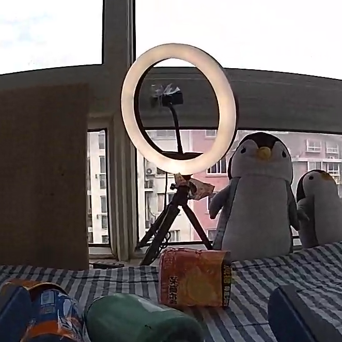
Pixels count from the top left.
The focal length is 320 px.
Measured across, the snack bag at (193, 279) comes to 4 in.
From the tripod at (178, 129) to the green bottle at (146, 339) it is 18 in.
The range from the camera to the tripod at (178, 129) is 24 in.
